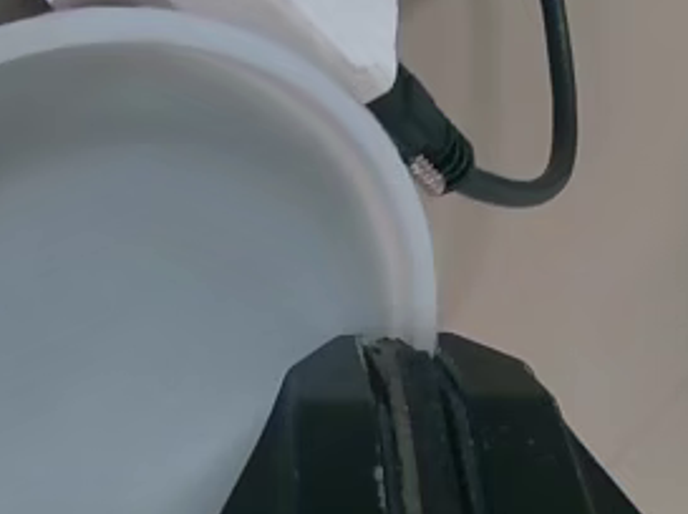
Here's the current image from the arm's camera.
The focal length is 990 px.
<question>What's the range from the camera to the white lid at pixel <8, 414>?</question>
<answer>94 millimeters</answer>
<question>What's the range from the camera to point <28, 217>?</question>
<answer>91 millimeters</answer>
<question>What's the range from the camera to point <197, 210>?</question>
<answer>98 millimeters</answer>
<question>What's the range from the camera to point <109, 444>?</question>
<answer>99 millimeters</answer>
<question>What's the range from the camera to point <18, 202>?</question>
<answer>90 millimeters</answer>
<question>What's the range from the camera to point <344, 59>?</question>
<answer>116 millimeters</answer>
